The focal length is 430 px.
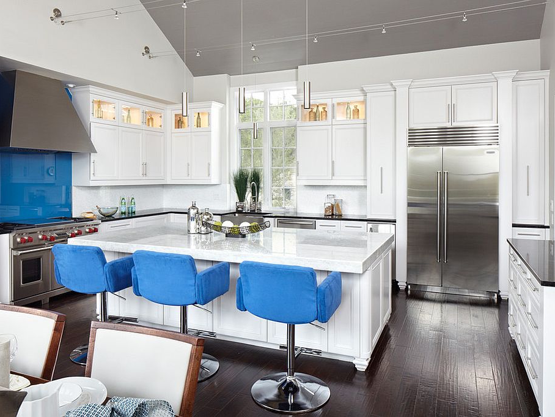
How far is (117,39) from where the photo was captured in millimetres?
6153

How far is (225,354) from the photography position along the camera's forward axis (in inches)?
141

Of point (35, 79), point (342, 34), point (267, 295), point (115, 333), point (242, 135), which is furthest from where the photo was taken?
point (242, 135)

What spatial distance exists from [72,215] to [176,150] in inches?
81.0

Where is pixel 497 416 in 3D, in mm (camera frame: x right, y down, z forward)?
(1351, 1274, 2631)

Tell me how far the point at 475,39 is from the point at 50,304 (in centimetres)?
642

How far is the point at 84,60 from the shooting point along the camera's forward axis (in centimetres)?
563

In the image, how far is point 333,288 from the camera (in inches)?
110

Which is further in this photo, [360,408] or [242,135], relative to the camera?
[242,135]

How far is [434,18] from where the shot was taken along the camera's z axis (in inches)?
221

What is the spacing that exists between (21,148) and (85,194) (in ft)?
4.99

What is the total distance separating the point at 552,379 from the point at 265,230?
9.20ft

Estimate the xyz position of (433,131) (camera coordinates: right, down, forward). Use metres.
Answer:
(2.03, -1.00, 5.60)

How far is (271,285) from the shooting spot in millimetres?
2696

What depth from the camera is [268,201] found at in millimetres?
7516

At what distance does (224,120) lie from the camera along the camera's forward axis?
7548 mm

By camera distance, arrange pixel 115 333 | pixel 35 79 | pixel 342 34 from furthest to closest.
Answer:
pixel 342 34 > pixel 35 79 > pixel 115 333

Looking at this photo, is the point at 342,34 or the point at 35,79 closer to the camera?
the point at 35,79

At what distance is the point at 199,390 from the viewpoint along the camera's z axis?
3012mm

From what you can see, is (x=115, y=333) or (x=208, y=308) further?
(x=208, y=308)

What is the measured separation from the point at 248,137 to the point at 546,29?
4588 millimetres

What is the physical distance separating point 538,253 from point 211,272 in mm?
2433

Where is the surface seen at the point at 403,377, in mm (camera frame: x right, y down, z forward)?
(927, 1245, 3180)
